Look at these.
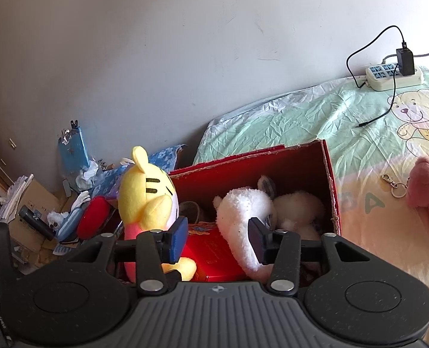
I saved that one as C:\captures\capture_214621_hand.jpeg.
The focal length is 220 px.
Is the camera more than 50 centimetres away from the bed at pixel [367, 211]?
no
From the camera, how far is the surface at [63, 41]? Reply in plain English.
Close to 57.3 centimetres.
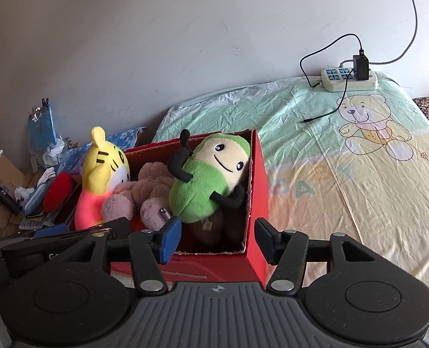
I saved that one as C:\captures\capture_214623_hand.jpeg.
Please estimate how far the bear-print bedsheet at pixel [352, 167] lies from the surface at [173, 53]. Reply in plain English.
~57.9 centimetres
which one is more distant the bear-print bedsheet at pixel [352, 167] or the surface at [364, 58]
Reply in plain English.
The surface at [364, 58] is more distant.
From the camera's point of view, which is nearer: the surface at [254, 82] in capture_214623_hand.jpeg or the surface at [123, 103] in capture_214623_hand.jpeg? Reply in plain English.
The surface at [254, 82] in capture_214623_hand.jpeg is in front.
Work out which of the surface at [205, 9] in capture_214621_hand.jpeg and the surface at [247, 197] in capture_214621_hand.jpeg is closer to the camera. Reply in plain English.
the surface at [247, 197] in capture_214621_hand.jpeg
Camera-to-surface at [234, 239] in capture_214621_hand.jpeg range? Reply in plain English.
Approximately 22.6 centimetres.
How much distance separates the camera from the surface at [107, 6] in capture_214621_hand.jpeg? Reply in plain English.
Maybe 47.7 centimetres.
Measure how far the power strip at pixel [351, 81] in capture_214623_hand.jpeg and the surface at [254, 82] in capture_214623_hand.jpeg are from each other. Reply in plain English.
It comes to 30.2 centimetres.
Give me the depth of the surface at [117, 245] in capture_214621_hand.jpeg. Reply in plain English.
Roughly 8.6 centimetres.
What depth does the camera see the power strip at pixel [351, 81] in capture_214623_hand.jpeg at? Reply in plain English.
47.3 centimetres, roughly.
